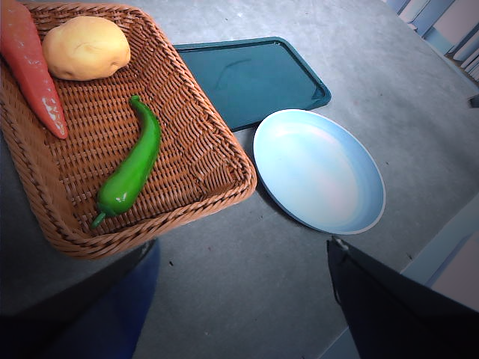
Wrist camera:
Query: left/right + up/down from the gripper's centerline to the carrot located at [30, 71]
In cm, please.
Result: 20.5 centimetres to the left and 5.5 centimetres up
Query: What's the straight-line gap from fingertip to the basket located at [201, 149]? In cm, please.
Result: 26.0 centimetres
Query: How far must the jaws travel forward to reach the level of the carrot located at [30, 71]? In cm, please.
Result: 22.6 centimetres
